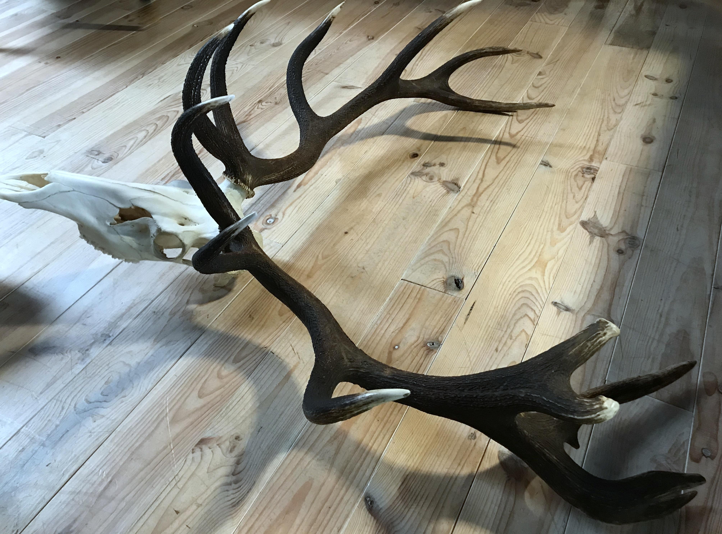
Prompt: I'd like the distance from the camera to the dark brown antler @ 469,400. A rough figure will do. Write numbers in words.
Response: One hundred five centimetres.

